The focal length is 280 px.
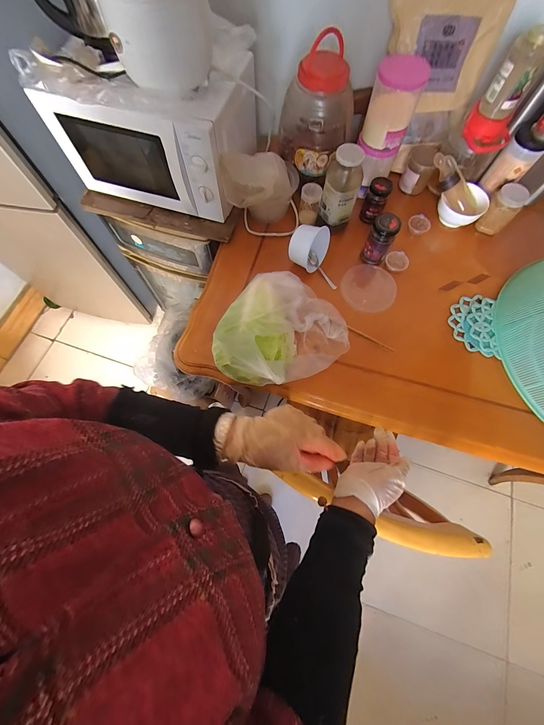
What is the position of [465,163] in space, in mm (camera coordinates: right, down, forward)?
(512, -527, 736)

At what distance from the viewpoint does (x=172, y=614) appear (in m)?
0.175

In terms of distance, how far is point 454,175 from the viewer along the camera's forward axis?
0.708 metres

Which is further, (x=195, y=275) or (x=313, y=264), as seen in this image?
(x=195, y=275)

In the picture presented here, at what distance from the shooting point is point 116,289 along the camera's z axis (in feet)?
4.258

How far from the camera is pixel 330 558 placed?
344 mm

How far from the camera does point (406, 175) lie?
2.616 ft

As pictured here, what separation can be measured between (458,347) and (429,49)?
2.294ft

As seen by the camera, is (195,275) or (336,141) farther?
(195,275)

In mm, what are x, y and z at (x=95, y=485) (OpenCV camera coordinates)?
(-128, 89, 201)

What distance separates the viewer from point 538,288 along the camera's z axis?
0.637 meters

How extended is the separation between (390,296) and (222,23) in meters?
0.702

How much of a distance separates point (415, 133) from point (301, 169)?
33.3 cm

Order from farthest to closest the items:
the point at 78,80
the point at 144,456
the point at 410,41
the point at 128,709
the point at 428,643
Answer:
the point at 428,643
the point at 410,41
the point at 78,80
the point at 144,456
the point at 128,709

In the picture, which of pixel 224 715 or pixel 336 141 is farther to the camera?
pixel 336 141

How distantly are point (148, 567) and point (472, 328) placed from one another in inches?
31.36

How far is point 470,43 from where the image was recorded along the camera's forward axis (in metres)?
0.655

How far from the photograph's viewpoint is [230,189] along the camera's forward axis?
660 millimetres

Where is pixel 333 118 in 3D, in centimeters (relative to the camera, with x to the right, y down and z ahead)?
(14.4, -56.9, 64.8)

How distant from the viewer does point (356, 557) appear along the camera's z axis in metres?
0.339

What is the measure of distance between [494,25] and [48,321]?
187.9 cm

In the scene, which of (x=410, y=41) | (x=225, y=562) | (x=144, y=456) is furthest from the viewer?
(x=410, y=41)

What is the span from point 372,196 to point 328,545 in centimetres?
79.1
